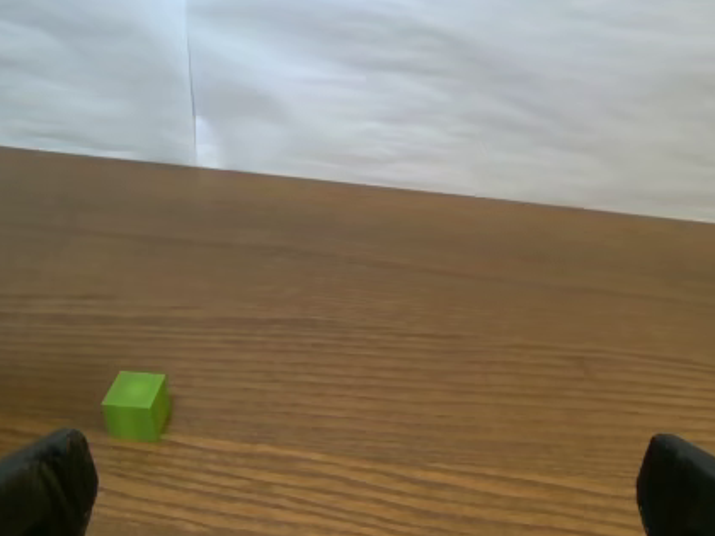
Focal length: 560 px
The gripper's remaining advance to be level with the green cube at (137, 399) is 6.4 in.
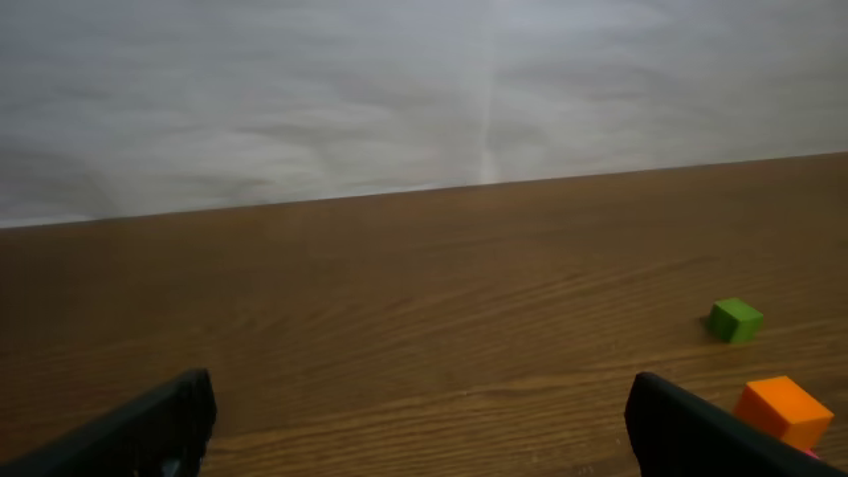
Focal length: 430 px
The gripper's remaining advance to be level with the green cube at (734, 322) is 9.2 in.
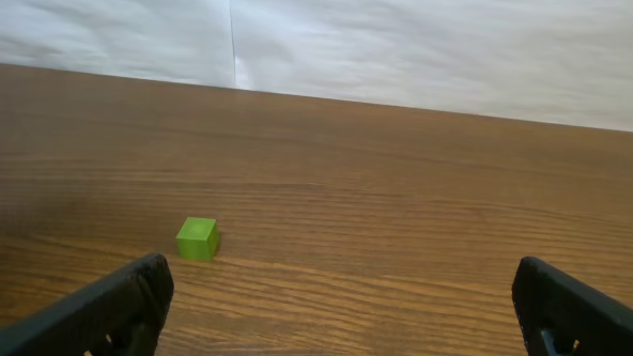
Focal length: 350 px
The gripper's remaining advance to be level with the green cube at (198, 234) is 6.4 in.
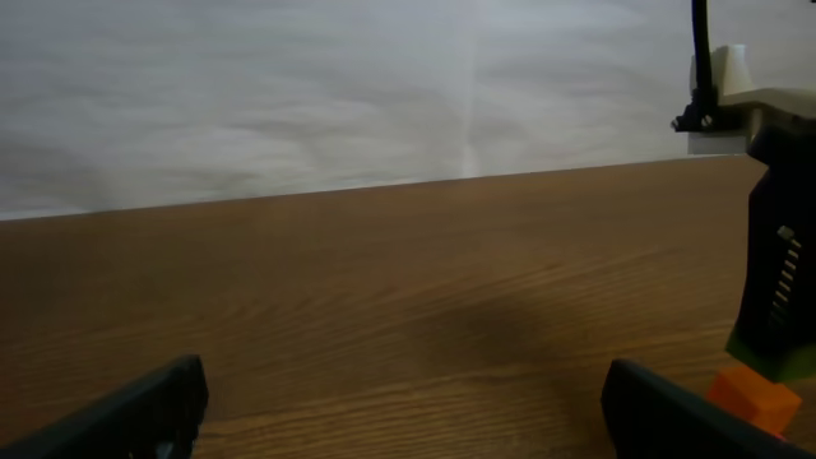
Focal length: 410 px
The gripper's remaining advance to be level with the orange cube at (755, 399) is 3.7 in.
